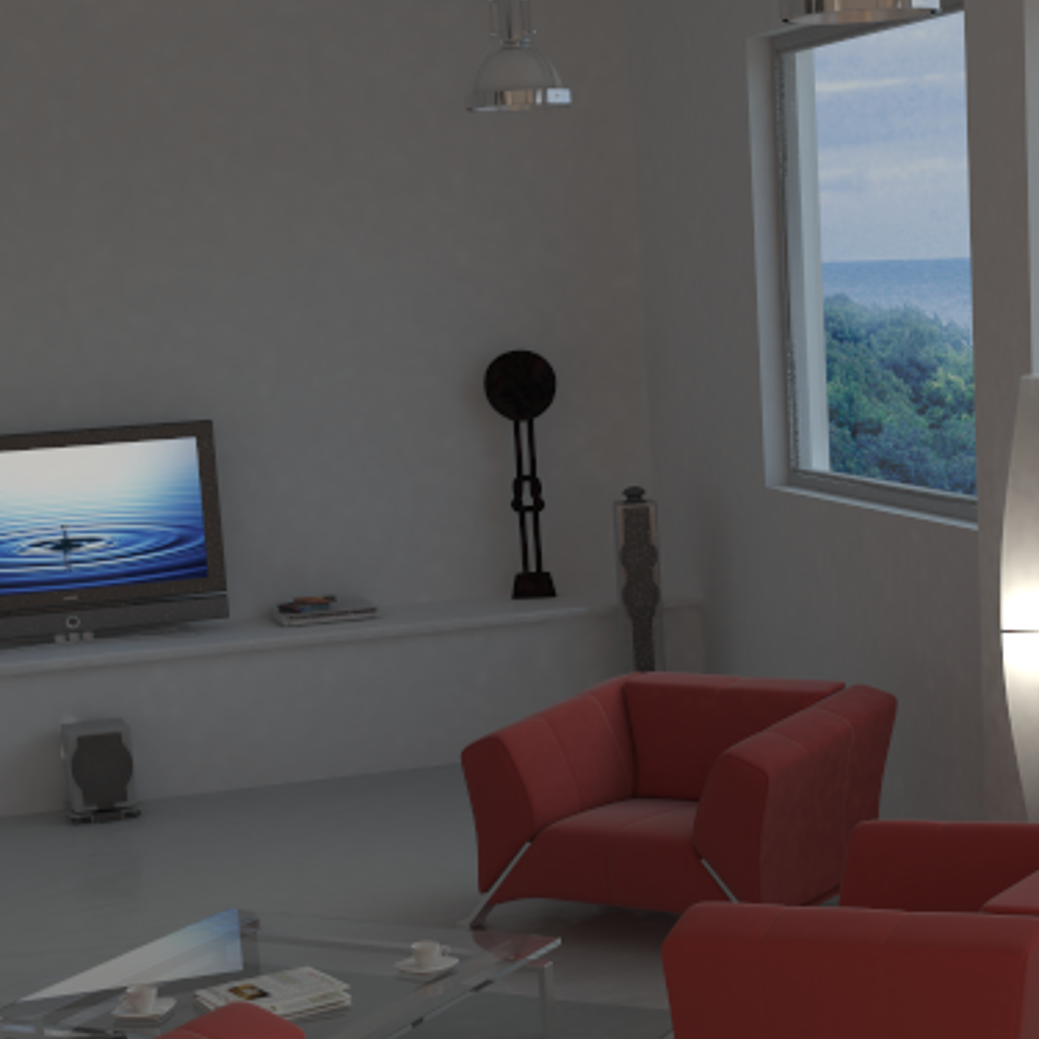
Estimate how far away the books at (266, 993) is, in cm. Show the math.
Endpoints: (204, 1010), (345, 983)
Real span ≈ 38.2 cm
Span in pixels = √((345 − 204)² + (1010 − 983)²) = 144 px
Focal length ≈ 2450 px
Distance = focal length × real span ÷ span in pixels = 2450 × 38.2 ÷ 144 = 649.9 cm
